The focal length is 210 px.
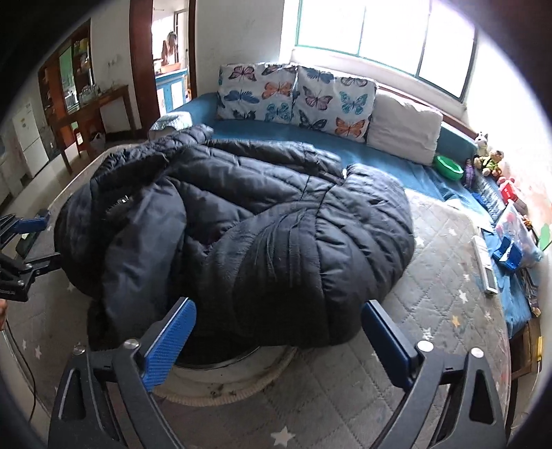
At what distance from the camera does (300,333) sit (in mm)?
108

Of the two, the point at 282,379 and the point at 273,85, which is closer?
the point at 282,379

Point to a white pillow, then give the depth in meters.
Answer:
(404,127), 1.118 meters

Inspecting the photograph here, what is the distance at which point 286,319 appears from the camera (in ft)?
0.351

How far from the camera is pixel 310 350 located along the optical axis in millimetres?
193

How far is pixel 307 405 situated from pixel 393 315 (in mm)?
150

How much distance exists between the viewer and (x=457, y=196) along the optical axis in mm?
931

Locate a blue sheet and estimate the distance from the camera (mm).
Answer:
(263, 129), 1241 mm

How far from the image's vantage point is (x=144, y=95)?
1.520 metres

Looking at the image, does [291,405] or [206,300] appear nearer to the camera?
[206,300]

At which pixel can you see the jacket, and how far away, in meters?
(258, 225), 0.136 meters

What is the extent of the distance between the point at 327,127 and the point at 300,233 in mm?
1388

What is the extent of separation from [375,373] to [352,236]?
0.535 feet

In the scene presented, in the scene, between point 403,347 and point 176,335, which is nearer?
point 403,347

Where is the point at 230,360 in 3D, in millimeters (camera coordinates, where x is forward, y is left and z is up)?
(181, 46, -123)

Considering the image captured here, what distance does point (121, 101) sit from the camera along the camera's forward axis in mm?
1443

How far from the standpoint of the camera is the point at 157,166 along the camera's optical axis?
18.3 centimetres

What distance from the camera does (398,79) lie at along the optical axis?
134.6 centimetres

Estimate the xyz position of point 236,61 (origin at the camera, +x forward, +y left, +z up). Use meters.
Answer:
(1.215, 0.313, 1.357)

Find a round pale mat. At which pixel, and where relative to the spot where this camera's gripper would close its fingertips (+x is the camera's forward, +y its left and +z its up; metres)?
(223,380), offset (0.038, 0.052, -0.103)

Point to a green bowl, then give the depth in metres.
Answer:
[447, 167], 1.056 metres

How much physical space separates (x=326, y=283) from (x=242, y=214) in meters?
0.074

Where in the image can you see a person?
[169,44]
